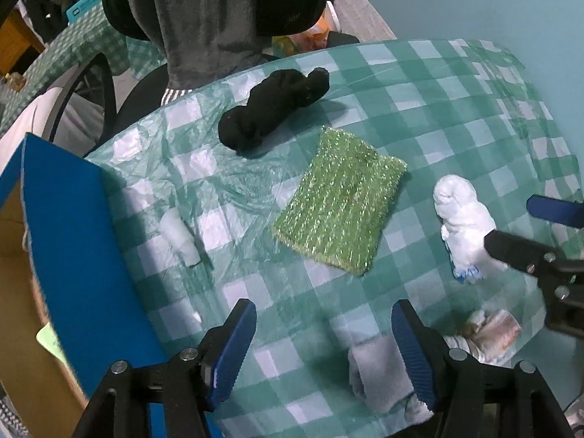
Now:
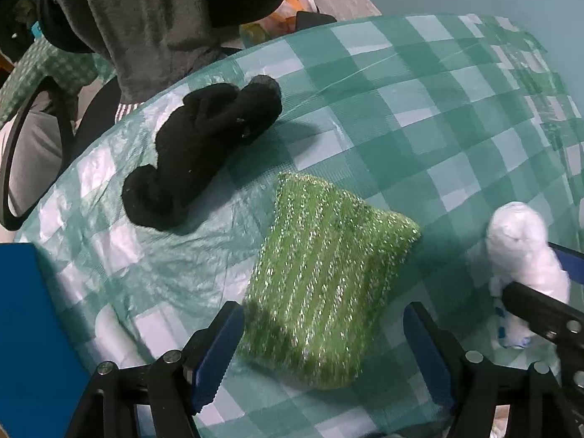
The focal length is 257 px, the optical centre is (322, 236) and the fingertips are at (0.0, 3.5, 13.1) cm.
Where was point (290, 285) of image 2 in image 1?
[325, 188]
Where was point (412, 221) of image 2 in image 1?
[403, 162]
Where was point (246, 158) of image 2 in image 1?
[300, 117]
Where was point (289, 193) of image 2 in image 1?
[328, 136]
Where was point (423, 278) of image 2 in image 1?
[413, 204]
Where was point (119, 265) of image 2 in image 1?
[195, 176]
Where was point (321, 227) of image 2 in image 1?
[347, 156]
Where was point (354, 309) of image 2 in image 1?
[366, 208]
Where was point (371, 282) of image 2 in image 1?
[377, 192]
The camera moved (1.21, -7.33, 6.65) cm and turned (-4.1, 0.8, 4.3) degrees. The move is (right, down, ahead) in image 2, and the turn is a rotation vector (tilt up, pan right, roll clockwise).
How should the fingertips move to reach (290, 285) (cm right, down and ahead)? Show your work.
In image 1: (325, 188)
Lens distortion: small
Corrected for the turn = (325, 188) rotated by (4.1, -0.8, -4.3) degrees = (317, 169)
Shift in y = 169 − 285 = -116 px
Pixels from centre = 169 − 236 = -67 px
Depth = (focal length × move down − pixels from centre × move ahead) ÷ shift = (257 × (-7.33) − (-67) × 6.65) ÷ (-116) = (-1883.81 − (-445.55)) ÷ (-116) = -1438.26 ÷ (-116) = 12.4 cm
Right of the camera = (x − centre x) × depth ÷ focal length = (290 − 322) × 12.4 ÷ 257 = -1.5 cm
Down from the camera = (y − centre y) × depth ÷ focal length = (285 − 236) × 12.4 ÷ 257 = 2.4 cm
From the fingertips = (right, down, depth) − fingertips = (-1.5, 2.4, 12.4) − (0.0, 3.5, 13.1) = (-1.5, -1.1, -0.7) cm
Would the fingertips close on that exact spot? maybe
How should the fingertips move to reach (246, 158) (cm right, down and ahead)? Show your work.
In image 1: (300, 117)
Lens distortion: too large to triangulate
Estimated depth ≈ 13.3 cm
Right of the camera ≈ -4.2 cm
Down from the camera ≈ -4.3 cm
From the fingertips = (right, down, depth) − fingertips = (-4.2, -4.3, 13.3) − (0.0, 3.5, 13.1) = (-4.2, -7.8, 0.2) cm
Would the fingertips close on that exact spot? no
